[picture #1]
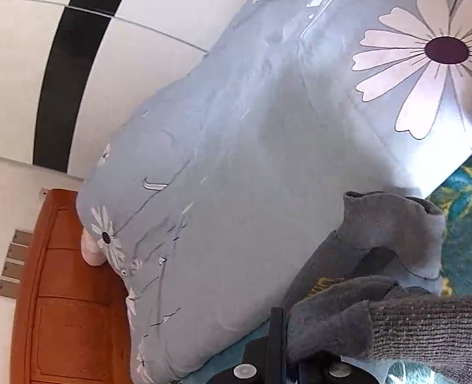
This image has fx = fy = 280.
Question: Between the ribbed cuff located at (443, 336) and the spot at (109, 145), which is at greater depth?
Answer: The spot at (109, 145)

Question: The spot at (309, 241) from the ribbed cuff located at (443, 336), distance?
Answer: 22.0 cm

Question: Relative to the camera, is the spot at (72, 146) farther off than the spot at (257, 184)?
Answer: Yep

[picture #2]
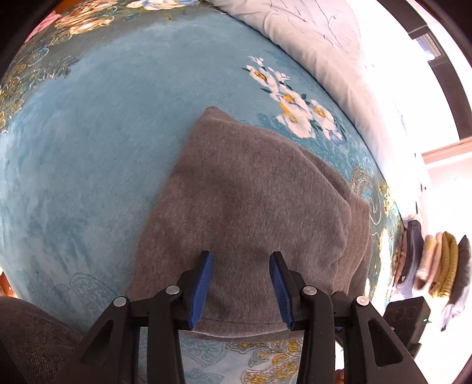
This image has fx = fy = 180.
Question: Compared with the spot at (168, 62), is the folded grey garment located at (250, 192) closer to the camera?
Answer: Yep

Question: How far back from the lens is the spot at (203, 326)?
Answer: 12.0 cm

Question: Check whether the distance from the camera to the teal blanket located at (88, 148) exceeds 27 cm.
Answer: Nope

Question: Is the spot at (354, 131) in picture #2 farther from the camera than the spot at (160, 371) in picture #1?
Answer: Nope

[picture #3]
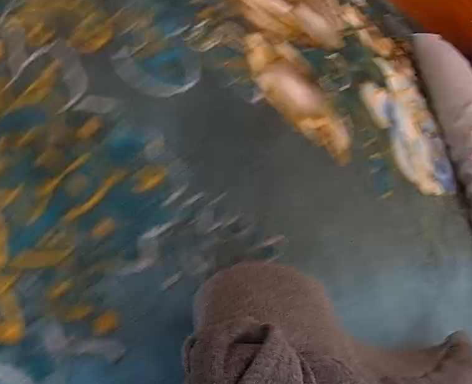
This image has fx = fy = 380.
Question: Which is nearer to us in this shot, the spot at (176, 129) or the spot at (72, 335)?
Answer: The spot at (72, 335)

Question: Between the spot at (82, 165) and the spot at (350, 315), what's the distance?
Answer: 18.8 cm

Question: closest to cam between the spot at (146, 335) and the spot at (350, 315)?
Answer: The spot at (146, 335)

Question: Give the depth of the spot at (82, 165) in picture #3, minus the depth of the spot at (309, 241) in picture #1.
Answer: -11.1 cm

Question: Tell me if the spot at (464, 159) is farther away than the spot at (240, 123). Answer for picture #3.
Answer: Yep

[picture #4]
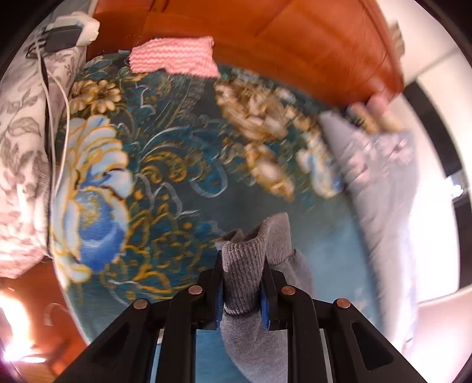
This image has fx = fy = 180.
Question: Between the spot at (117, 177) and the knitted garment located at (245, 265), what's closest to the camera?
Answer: The knitted garment located at (245, 265)

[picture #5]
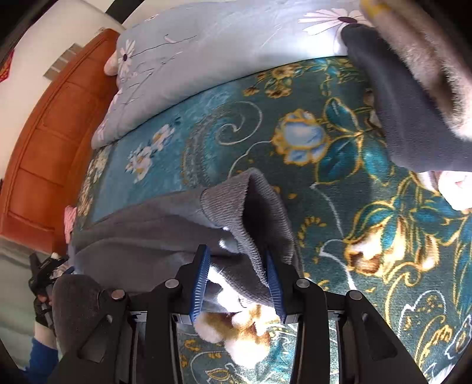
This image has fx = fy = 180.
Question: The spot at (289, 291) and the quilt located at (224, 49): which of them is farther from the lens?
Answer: The quilt located at (224, 49)

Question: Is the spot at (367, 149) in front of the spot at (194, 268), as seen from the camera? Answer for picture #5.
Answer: Nope

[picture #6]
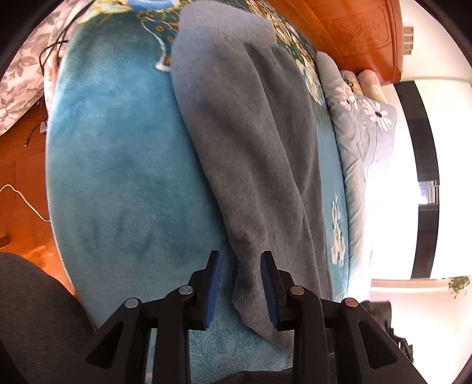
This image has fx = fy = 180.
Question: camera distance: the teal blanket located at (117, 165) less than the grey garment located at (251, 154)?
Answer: Yep

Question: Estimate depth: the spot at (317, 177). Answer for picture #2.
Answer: 16.8 cm

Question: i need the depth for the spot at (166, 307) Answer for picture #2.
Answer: 6.4 cm

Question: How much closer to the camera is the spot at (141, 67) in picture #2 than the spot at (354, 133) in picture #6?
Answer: 32.5 cm

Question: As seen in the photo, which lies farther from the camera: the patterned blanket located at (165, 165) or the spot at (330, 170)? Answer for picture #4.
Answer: The spot at (330, 170)

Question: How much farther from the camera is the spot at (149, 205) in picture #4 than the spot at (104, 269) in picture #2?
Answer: 6.7 cm

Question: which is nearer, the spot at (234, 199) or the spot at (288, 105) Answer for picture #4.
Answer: The spot at (234, 199)

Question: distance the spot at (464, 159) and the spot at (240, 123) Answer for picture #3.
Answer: 39.0 cm

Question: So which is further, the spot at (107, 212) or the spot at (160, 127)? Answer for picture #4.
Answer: The spot at (160, 127)

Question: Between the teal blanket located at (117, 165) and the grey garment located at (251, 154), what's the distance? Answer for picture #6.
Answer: 10.5 cm

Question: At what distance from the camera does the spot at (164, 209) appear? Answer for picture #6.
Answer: 11.9 cm

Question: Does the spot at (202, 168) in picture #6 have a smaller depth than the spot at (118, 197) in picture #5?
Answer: Yep

